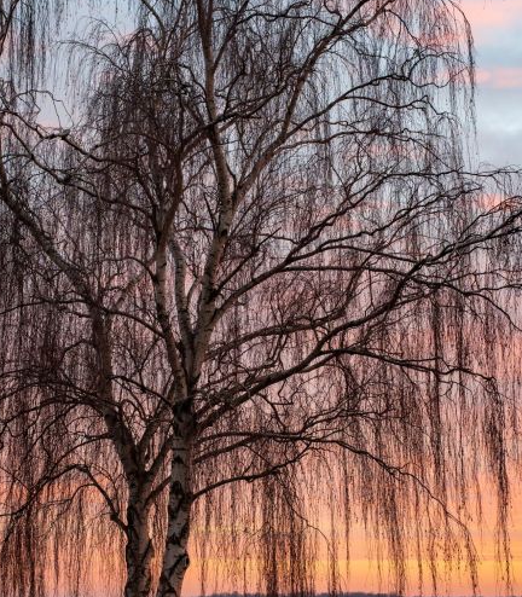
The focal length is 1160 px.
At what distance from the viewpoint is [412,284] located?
1241 centimetres

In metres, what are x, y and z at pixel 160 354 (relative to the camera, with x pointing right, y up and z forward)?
(-1.26, -0.70, 14.45)

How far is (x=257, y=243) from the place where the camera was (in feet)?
44.3

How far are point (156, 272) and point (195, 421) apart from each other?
187 centimetres

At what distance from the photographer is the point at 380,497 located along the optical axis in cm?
1259

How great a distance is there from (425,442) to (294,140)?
155 inches

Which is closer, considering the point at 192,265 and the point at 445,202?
the point at 445,202

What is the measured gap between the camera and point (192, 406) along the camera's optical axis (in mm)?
13417

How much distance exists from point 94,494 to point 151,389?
5.16 ft

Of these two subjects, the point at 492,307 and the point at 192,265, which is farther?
the point at 192,265

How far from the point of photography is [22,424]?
1292cm

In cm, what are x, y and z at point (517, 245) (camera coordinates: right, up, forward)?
(260, 54, 1179)

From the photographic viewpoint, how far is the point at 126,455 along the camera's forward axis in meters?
14.0

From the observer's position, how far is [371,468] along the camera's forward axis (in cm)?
1275

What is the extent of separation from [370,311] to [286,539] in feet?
8.85

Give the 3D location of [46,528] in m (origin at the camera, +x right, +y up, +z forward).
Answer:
(-2.49, -2.67, 13.51)

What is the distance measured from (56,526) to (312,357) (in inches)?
148

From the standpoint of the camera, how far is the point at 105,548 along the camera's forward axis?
14.6m

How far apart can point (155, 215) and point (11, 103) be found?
2.22 metres

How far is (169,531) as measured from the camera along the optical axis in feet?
44.1
